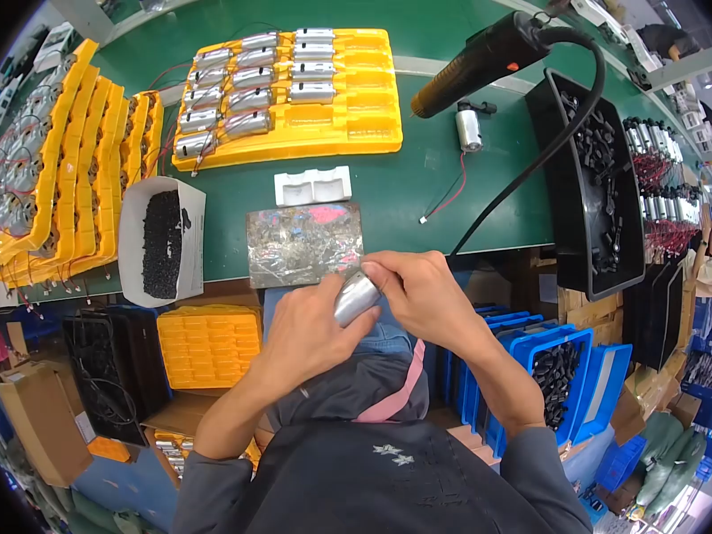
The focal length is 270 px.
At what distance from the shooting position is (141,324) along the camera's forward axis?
24.59 inches

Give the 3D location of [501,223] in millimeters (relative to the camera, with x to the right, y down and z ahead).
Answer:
(229, -70, 385)

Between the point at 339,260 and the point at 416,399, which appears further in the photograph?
the point at 416,399

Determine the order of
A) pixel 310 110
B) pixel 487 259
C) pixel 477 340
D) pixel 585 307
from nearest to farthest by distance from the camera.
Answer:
pixel 477 340
pixel 310 110
pixel 585 307
pixel 487 259

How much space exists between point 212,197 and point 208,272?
10.2 cm

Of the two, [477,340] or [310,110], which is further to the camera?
[310,110]

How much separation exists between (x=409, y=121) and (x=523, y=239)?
0.26 metres

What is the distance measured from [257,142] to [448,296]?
0.30m

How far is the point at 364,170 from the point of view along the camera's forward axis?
1.158ft

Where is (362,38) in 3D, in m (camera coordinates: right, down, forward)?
(0.005, -0.366, 0.324)

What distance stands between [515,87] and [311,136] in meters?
0.40

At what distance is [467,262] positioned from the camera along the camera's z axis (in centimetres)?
122.2

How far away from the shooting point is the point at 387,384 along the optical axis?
1.426 feet

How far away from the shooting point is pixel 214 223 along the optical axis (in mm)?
333

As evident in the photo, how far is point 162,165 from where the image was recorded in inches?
11.97

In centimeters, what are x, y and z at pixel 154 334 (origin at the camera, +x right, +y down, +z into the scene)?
(-65.7, 21.9, 69.0)

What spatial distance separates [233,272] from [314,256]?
0.11 m

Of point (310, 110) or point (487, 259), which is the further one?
point (487, 259)

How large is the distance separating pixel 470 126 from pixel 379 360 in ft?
1.33

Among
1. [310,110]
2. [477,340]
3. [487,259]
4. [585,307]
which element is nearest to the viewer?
[477,340]

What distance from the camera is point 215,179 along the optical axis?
329 mm

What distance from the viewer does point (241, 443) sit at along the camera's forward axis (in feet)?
0.84

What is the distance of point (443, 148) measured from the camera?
36.1 cm
